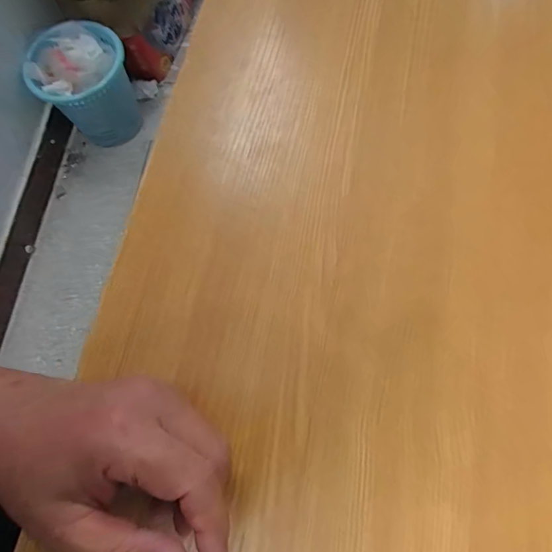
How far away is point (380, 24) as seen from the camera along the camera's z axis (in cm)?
34.1

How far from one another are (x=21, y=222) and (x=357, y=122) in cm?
122.6

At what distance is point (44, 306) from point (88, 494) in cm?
110.3

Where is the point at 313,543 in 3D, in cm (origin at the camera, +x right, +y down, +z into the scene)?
(2.1, 14.8, 22.8)

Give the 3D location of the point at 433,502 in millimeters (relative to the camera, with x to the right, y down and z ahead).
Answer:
(87, 125, 229)

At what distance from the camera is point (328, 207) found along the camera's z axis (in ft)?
0.961

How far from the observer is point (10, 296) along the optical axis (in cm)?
113.8

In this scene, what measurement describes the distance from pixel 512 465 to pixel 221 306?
0.197 meters

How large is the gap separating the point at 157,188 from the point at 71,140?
3.980ft

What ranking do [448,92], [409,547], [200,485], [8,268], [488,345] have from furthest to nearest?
[8,268] → [448,92] → [488,345] → [409,547] → [200,485]

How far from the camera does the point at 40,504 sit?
0.598 ft

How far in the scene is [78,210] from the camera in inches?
50.97

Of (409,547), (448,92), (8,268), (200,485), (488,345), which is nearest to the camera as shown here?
(200,485)

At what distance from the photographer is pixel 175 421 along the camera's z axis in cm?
20.1

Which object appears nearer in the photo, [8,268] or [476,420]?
[476,420]

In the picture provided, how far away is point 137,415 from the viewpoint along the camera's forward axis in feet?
0.640

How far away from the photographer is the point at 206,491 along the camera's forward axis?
7.19 inches

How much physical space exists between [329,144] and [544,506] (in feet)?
0.856

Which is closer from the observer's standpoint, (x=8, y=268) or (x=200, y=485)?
(x=200, y=485)

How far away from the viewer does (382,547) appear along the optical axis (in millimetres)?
225

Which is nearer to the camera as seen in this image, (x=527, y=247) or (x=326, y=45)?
(x=527, y=247)

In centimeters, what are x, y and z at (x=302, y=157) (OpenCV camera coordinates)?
(2.0, -8.8, 30.6)

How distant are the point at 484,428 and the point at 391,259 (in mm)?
114
